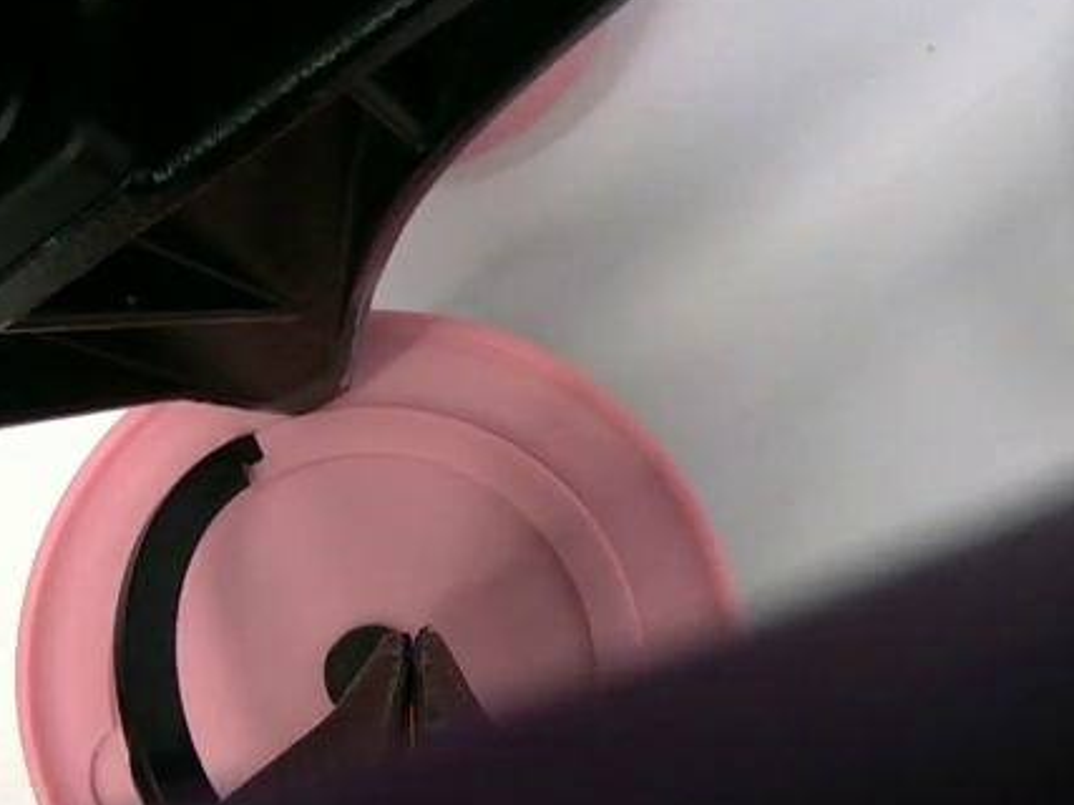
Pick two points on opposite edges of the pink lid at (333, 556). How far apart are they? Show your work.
True span ≈ 11.2 cm
Edge pixels: (19, 679), (647, 435)
Span in the image = √((647 - 19)² + (679 - 435)²) = 674 px
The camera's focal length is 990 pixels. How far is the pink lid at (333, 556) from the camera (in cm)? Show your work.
Depth = focal length × true span / span in the image = 990 × 11.2 / 674 = 16.5 cm
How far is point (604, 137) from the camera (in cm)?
23.7
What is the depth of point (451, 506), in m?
0.16
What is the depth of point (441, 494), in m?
0.16
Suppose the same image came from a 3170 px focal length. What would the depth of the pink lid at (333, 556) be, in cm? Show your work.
Depth = focal length × true span / span in the image = 3170 × 11.2 / 674 = 52.7 cm
